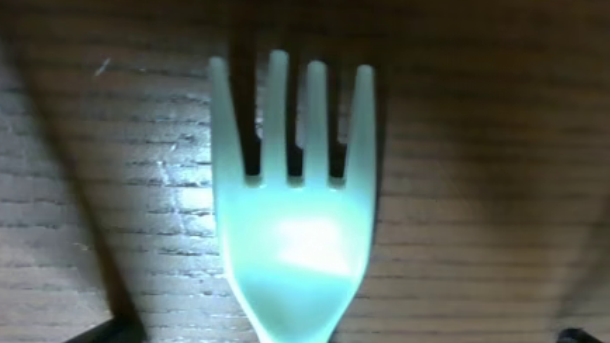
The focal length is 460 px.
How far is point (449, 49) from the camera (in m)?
0.064
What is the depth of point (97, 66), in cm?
6.3
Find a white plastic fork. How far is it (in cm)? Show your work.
Position in the image: (295, 222)
Opposite edges: (221, 250), (370, 247)
Span in the image = sqrt((370 - 221)^2 + (250 - 247)^2) = 149 px
Physical span: about 2.5 cm
Distance = focal length * physical span / span in the image = 460 * 2.5 / 149 = 7.7 cm
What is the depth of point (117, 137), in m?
0.070
